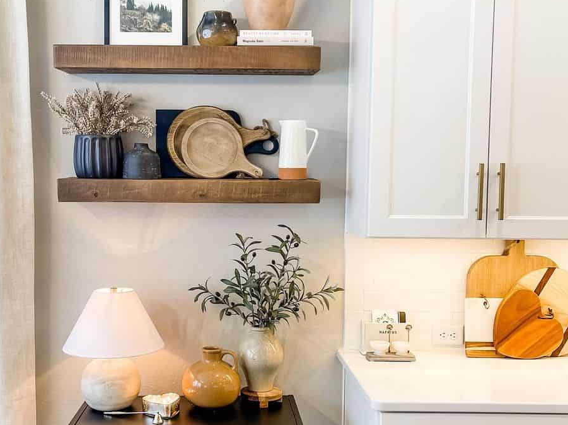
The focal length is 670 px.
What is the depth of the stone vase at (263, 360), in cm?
216.8
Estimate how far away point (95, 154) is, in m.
2.162
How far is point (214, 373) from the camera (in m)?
2.107
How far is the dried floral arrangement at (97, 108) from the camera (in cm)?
215.6
